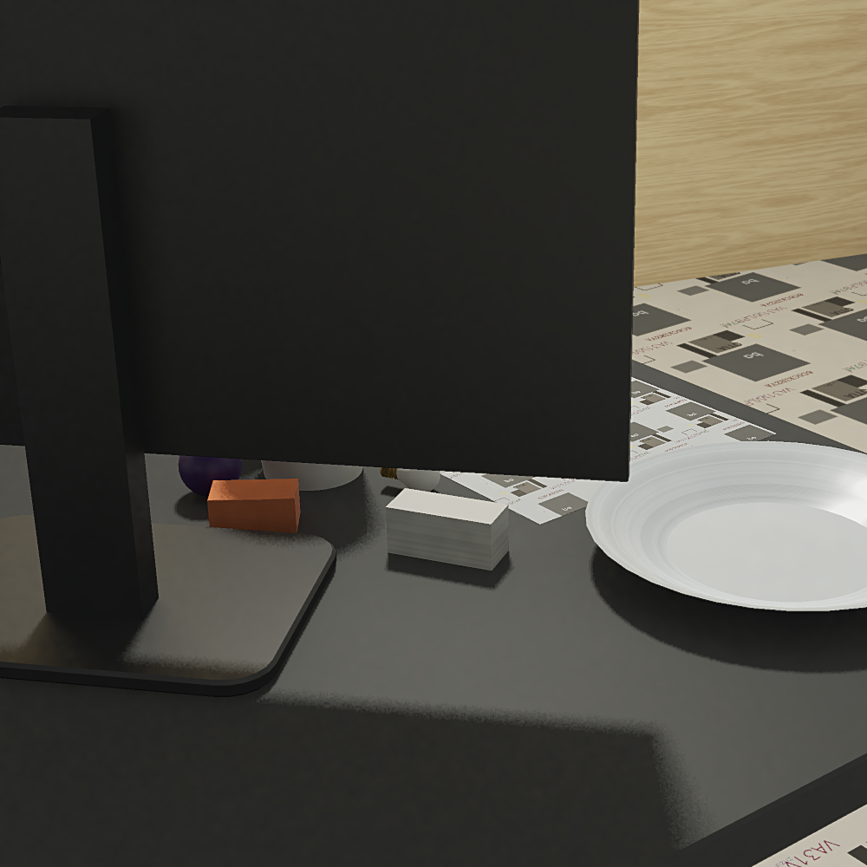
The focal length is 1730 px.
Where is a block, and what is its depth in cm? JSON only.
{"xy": [447, 529], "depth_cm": 98.6}
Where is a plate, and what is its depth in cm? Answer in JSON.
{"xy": [743, 524], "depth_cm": 102.2}
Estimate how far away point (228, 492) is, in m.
1.036
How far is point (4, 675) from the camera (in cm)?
88.6
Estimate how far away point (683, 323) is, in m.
3.587
